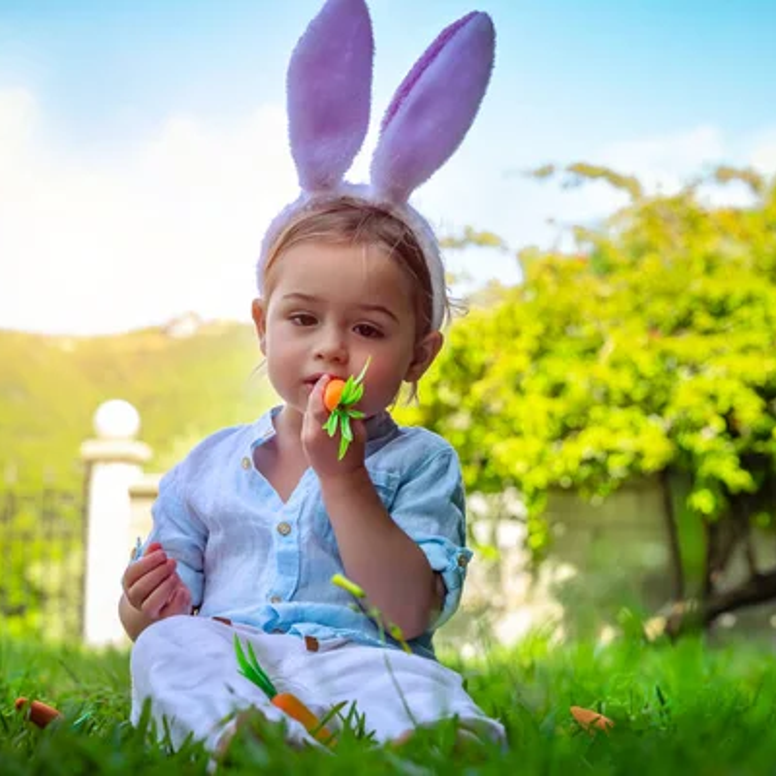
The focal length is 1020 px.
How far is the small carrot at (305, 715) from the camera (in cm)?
108.4
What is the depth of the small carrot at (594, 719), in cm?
126.9
